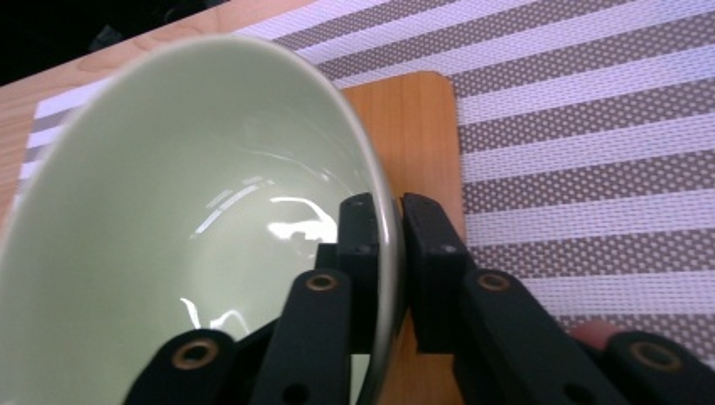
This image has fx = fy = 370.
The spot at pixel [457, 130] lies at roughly 5.3in from the camera.
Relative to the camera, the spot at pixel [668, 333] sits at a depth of 3.9in.
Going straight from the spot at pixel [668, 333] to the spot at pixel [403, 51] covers 5.1in.
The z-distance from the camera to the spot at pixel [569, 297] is 4.3in.
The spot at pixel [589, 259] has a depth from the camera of 4.3in.
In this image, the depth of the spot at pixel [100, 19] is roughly 46.0in.
